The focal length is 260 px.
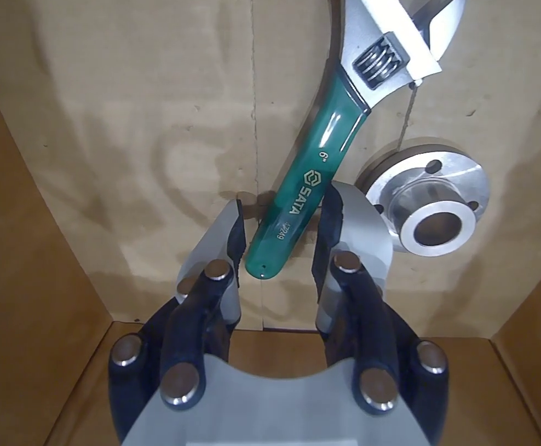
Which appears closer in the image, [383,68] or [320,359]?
[383,68]

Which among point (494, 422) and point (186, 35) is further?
point (494, 422)

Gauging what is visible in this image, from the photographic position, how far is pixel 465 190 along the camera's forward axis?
109 mm

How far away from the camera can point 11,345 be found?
0.12m

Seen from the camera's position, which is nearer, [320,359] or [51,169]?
[51,169]

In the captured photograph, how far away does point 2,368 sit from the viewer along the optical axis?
0.12 metres

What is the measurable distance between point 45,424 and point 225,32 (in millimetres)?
214

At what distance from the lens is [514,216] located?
0.402 ft

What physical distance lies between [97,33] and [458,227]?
6.37 inches

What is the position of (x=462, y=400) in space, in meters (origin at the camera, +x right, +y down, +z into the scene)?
(0.122, 0.115, 0.160)

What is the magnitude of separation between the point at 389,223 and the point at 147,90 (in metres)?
0.12

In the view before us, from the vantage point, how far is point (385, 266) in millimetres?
93

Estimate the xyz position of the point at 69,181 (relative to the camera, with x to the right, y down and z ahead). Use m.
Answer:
(-0.103, -0.020, 0.134)

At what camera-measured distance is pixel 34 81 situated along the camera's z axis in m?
0.10

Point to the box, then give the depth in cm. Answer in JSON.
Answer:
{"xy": [109, 90], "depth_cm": 10.5}

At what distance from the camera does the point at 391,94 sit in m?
0.10

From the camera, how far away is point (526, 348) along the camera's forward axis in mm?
157

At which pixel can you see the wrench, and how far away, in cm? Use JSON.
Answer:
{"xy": [377, 36], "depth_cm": 7.9}

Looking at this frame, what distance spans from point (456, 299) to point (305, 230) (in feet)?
0.38
